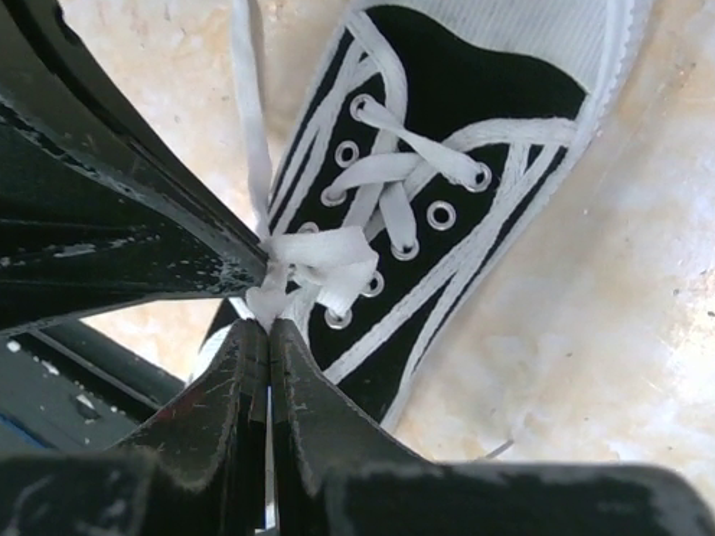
> Which is closer to where the photo was taken from, pixel (480,104) or pixel (228,352)?
pixel (228,352)
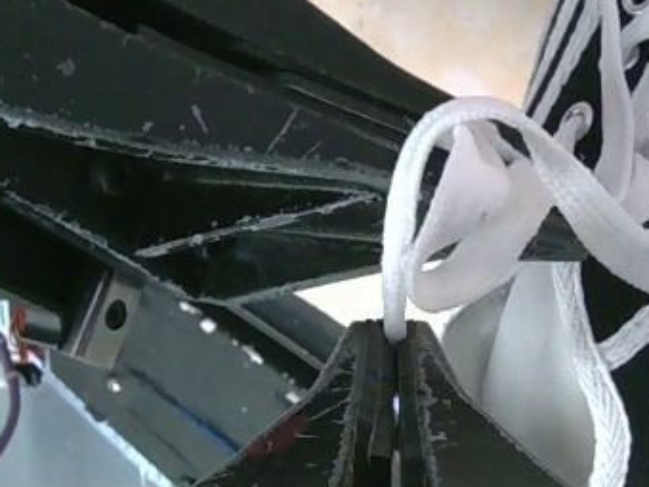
> Which is closer to where the photo was taken from, pixel (121,146) or pixel (155,361)?
pixel (121,146)
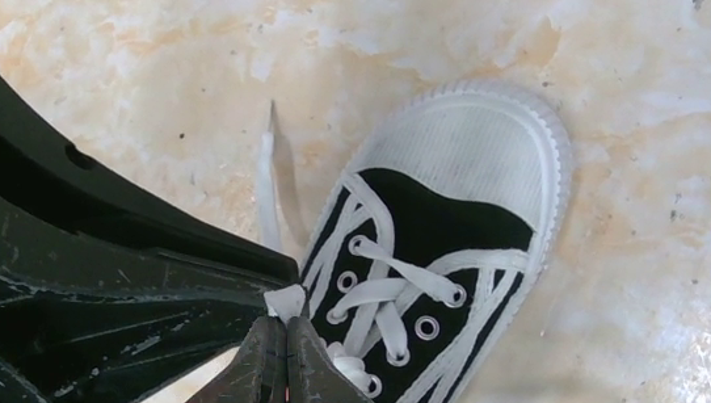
> Which is closer to where the photo was taken from, pixel (575,276) or pixel (59,370)?
pixel (59,370)
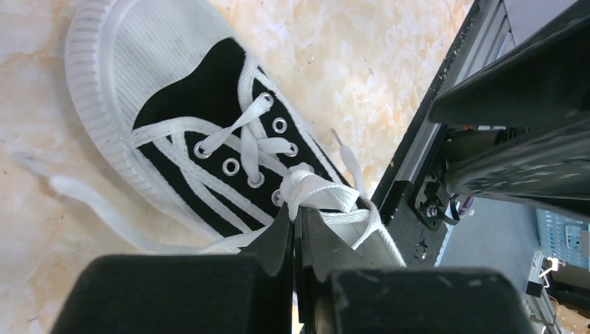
> Which is closer to where the photo was taken from, pixel (400,229) or pixel (203,110)?
pixel (203,110)
